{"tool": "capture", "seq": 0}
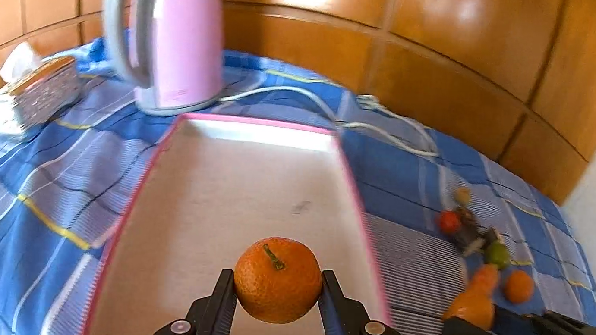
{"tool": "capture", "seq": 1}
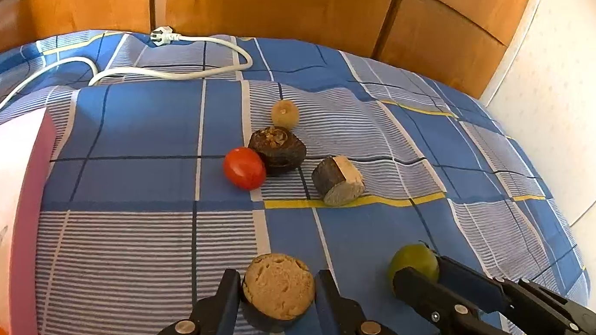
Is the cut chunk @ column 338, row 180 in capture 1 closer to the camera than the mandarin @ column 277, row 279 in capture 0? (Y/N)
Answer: N
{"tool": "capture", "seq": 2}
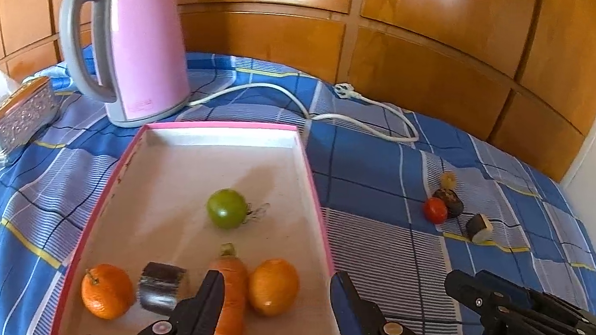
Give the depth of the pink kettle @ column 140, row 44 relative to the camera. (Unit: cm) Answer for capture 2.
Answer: 26.0
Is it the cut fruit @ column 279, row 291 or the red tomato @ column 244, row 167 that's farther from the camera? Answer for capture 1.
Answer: red tomato
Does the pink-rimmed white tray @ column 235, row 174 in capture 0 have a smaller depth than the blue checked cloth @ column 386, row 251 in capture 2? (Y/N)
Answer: N
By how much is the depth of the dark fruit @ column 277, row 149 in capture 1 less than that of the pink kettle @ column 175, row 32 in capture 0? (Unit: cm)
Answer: 8.4
